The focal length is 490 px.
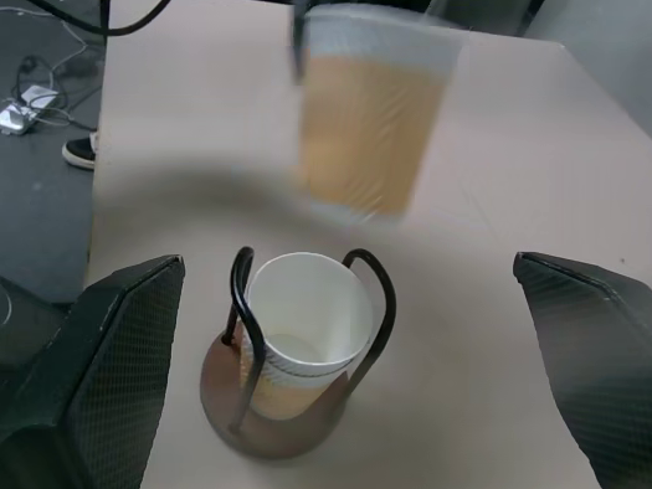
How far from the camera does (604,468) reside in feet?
0.252

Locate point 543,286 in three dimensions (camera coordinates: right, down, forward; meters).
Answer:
(0.041, 0.008, 0.095)

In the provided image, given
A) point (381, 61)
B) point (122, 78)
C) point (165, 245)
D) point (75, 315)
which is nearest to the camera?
point (75, 315)

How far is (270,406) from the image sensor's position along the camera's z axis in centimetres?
29.4

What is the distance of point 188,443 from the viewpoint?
12.00 inches

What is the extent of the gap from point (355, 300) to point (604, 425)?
0.641ft

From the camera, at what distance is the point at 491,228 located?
20.08 inches

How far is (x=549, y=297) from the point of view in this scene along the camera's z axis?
0.301 ft

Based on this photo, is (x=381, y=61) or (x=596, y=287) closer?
(x=596, y=287)

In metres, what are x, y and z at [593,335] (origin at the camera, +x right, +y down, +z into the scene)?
(0.042, 0.014, 0.079)

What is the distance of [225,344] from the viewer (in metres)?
0.337

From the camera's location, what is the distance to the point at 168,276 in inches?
3.59

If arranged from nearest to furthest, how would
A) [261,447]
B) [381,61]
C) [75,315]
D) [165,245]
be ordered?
[75,315]
[381,61]
[261,447]
[165,245]

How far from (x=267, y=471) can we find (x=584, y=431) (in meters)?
0.262

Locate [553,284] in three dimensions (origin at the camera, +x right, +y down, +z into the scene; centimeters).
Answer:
(4.1, 0.7, 9.1)

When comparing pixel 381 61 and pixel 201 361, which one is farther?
pixel 201 361

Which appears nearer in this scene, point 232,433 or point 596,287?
point 596,287

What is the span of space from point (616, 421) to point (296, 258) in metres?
0.204

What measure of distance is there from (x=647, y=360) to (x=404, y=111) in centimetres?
15.7

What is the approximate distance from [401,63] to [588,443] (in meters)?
0.157

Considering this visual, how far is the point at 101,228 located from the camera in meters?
0.391

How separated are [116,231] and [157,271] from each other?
1.102 feet

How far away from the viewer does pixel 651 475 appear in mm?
68
